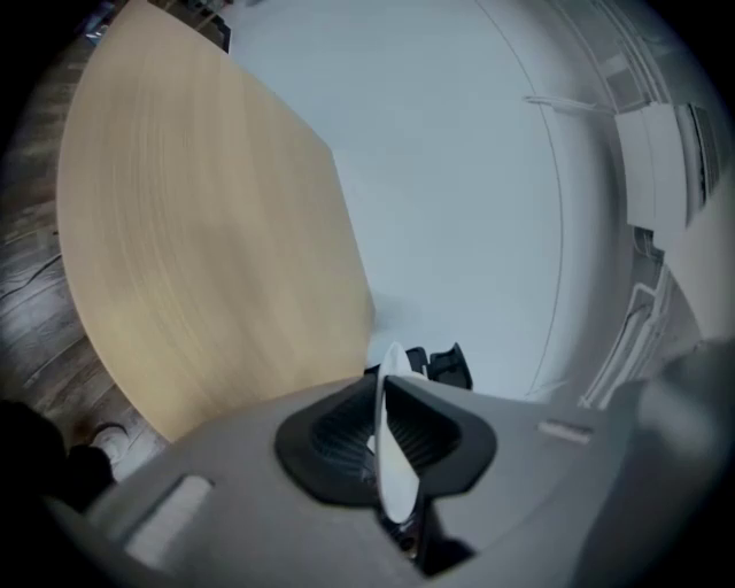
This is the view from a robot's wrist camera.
**Question:** Am I right that pixel x=314, y=164 is closer to the camera than pixel x=433, y=309, or not? Return a boolean.
**Answer:** True

**Question:** How far off is pixel x=253, y=287 from whoever took this picture (centimeters)?
**Answer:** About 24.3 cm.

**Question:** Give me the range from the camera to pixel x=510, y=221. Answer in centimeters.
**Answer:** About 82.3 cm.

**Question:** Can you measure pixel x=283, y=314 to pixel x=510, y=221 (centimeters)?
**Answer:** About 121.5 cm.

**Question:** distance from camera to pixel x=435, y=335 (centimeters)?
**Answer:** About 117.5 cm.

**Question:** How much further from the camera does pixel x=463, y=175 appear to be than pixel x=283, y=314 (centimeters)?
**Answer:** About 45.6 cm.

